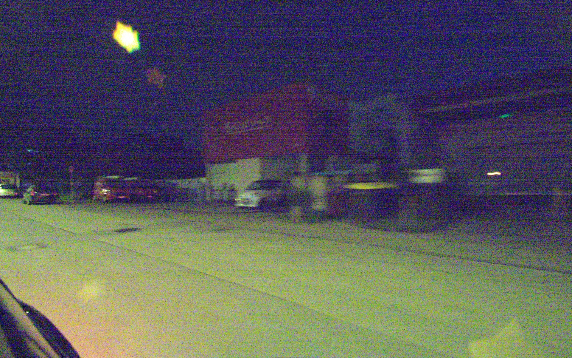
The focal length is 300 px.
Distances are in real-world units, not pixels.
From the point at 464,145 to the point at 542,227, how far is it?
392 inches

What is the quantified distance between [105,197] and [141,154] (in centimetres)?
2970

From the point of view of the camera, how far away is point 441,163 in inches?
373

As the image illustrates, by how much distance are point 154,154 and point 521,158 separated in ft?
174

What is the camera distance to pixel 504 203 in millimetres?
12306

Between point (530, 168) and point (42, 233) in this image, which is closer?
point (42, 233)

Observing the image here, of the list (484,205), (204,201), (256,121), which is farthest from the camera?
(204,201)

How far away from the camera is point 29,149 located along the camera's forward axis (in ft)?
116

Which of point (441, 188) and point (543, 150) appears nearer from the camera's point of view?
point (441, 188)

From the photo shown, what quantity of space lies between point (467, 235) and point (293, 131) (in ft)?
39.6

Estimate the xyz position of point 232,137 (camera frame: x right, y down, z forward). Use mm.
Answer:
(-3592, -2888, 21748)

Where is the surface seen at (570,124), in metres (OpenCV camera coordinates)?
(13.58, -2.42, 13.99)

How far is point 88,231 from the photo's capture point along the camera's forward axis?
9692 millimetres

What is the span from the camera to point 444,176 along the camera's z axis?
30.6 feet

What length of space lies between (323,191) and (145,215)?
29.6 ft

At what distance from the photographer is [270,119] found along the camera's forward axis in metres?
19.2

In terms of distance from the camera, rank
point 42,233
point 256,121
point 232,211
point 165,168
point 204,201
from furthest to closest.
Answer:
point 165,168 → point 204,201 → point 256,121 → point 232,211 → point 42,233

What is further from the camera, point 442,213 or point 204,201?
point 204,201

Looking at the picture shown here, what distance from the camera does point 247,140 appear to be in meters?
20.7

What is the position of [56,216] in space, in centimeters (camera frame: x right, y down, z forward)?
(-1091, 181, 1443)

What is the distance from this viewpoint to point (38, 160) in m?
35.0

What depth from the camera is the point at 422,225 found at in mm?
8297

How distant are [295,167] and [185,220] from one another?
807 centimetres
